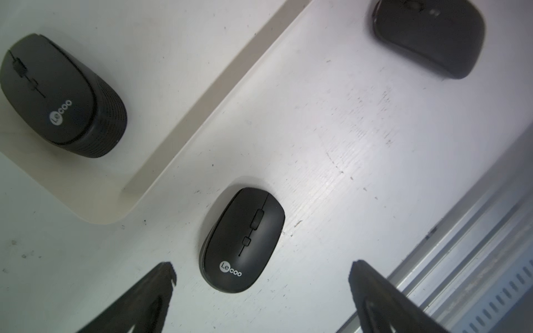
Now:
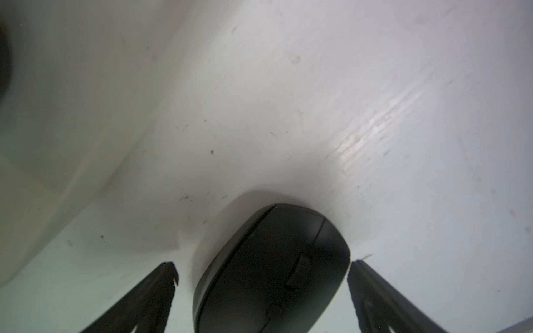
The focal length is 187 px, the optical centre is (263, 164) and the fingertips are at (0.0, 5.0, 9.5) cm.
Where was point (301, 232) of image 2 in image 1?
[257, 199]
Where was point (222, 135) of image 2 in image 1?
[217, 157]
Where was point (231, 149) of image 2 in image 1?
[222, 163]
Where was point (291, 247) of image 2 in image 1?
[252, 207]
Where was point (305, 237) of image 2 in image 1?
[259, 201]
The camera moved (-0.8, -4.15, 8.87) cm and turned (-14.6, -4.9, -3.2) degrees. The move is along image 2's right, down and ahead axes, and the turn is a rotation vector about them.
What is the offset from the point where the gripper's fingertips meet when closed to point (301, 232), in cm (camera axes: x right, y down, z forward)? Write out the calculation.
In image 1: (257, 199)
Lens distortion: small
With the camera's turn undone = (257, 199) rotated by (14.6, 4.9, 3.2) degrees = (272, 151)
Shift in y = 151 − 232 = -81 px
Pixels from centre = 151 − 164 = -13 px
Depth = (focal length × move down − pixels from centre × move ahead) / shift = (187 × (-4.15) − (-13) × 8.87) / (-81) = (-776.05 − (-115.31)) / (-81) = -660.74 / (-81) = 8.2 cm
Right of the camera ≈ 1.6 cm
Down from the camera ≈ 2.8 cm
Offset = (right, down, depth) − fingertips = (1.6, 2.8, 8.2) − (0.0, 5.0, 9.5) = (1.6, -2.2, -1.3) cm
Between the fingers? no
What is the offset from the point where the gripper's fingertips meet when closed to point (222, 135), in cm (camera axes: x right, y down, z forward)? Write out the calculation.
In image 1: (217, 157)
Lens distortion: small
With the camera's turn undone = (217, 157) rotated by (14.6, 4.9, 3.2) degrees = (234, 106)
Shift in y = 106 − 135 = -29 px
Pixels from centre = 106 − 164 = -58 px
Depth = (focal length × move down − pixels from centre × move ahead) / shift = (187 × (-4.15) − (-58) × 8.87) / (-29) = (-776.05 − (-514.46)) / (-29) = -261.59 / (-29) = 9.0 cm
Right of the camera = (x − centre x) × depth / focal length = (222 − 263) × 9.0 / 187 = -2.0 cm
Down from the camera = (y − centre y) × depth / focal length = (135 − 164) × 9.0 / 187 = -1.4 cm
Offset = (right, down, depth) − fingertips = (-2.0, -1.4, 9.0) − (0.0, 5.0, 9.5) = (-2.0, -6.4, -0.5) cm
Between the fingers? no
